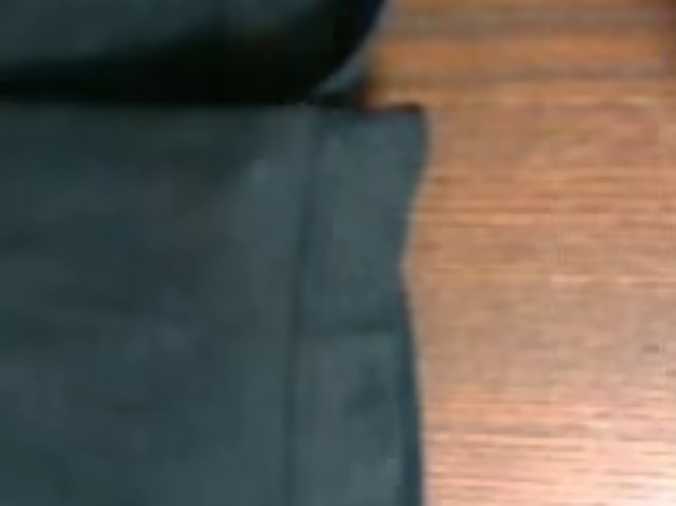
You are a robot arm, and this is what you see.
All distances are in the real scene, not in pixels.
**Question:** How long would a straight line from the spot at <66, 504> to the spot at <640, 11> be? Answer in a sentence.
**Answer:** I get 15.8 cm.

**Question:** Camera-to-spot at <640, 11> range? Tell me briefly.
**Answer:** Approximately 23.8 cm.

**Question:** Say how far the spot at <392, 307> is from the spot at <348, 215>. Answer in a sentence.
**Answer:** That's roughly 2.2 cm.

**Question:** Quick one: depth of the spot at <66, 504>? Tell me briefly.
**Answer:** Looks like 24.0 cm.

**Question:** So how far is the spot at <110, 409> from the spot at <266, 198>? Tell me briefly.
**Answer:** Best guess: 5.8 cm.

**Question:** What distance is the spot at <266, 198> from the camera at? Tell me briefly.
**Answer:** Close to 23.2 cm.

